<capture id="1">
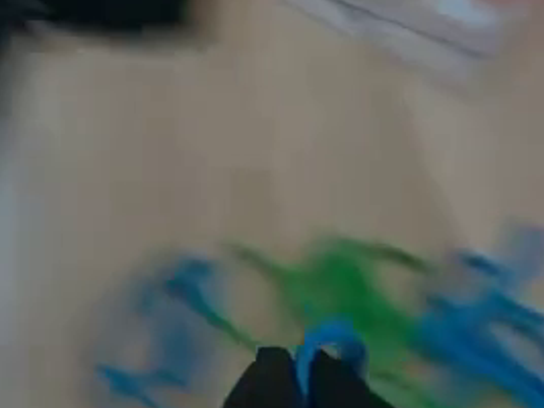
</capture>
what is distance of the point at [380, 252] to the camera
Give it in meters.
That's 0.332m.
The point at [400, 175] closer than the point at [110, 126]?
yes
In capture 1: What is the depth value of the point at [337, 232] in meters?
It's about 0.344m away.
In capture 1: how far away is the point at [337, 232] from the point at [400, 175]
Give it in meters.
Roughly 0.050m in a straight line.
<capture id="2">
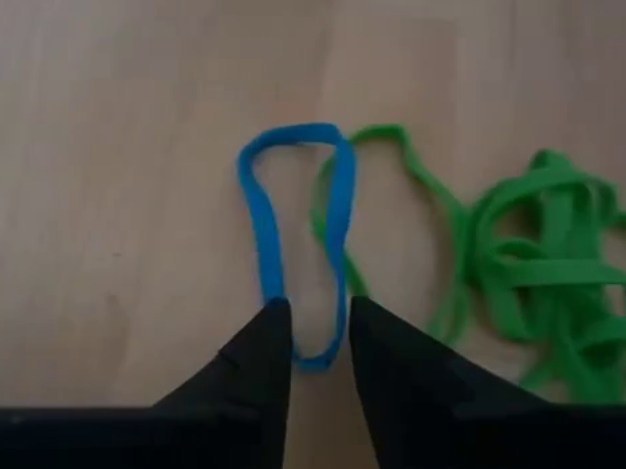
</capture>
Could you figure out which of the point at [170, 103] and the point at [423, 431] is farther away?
Farther: the point at [170, 103]
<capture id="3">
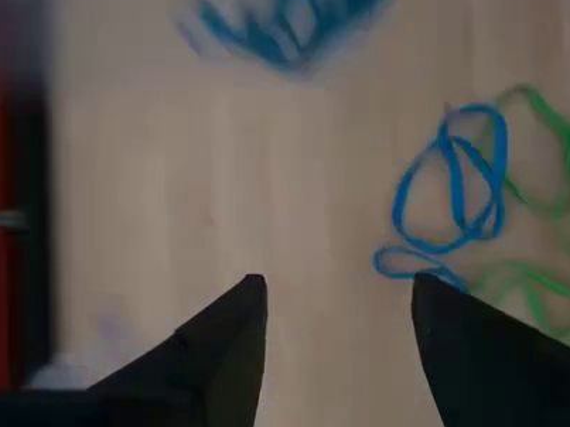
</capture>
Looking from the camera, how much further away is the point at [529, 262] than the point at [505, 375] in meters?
Roughly 0.165m farther from the camera.
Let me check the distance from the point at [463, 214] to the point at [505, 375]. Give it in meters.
Roughly 0.192m in a straight line.
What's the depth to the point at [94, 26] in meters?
Around 0.378m.
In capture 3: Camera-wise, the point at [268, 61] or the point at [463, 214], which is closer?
The point at [463, 214] is nearer.
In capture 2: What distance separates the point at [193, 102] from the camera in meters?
Estimated at 0.142m.
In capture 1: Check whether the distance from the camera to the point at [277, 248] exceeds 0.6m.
no
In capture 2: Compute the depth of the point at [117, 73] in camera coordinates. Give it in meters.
It's about 0.146m away.
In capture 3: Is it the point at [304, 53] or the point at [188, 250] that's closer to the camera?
Pretty sure it's the point at [304, 53].
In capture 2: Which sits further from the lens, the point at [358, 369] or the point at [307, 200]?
The point at [307, 200] is further.
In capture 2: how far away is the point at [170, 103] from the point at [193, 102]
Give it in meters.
It's about 0.008m.
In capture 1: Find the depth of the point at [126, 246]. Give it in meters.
It's 0.358m away.
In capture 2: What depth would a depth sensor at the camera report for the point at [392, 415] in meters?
0.078m or so.
